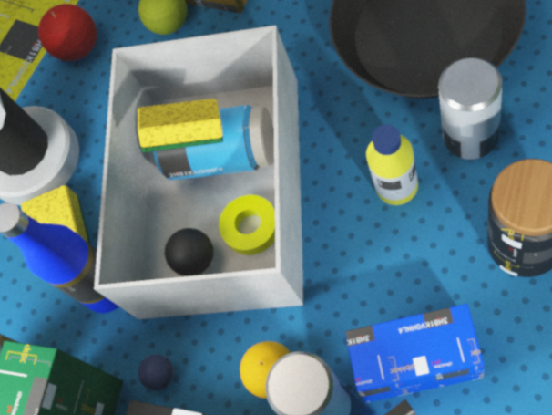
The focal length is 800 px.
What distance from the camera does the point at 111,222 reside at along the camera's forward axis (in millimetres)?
900

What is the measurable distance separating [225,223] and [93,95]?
0.293m

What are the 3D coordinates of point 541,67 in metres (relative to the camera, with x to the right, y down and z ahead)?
(0.322, -0.170, 0.963)

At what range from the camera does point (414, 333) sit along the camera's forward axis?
31.56 inches

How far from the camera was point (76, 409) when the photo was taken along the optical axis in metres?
0.831

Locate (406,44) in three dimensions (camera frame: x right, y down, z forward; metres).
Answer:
(0.166, -0.207, 1.015)

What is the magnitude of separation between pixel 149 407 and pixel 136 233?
0.222m

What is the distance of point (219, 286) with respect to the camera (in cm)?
84.8

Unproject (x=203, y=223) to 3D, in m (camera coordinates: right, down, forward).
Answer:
(-0.088, 0.020, 0.982)

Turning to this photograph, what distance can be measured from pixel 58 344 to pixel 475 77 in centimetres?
57.2

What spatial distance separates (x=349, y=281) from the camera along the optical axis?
2.996 ft

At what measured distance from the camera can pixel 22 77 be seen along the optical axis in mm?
2328

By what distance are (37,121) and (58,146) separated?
2.07 inches

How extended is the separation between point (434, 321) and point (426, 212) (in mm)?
165

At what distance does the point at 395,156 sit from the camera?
847mm

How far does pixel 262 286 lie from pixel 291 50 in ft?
1.171

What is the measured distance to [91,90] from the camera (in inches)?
43.50

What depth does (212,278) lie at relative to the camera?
0.823 meters
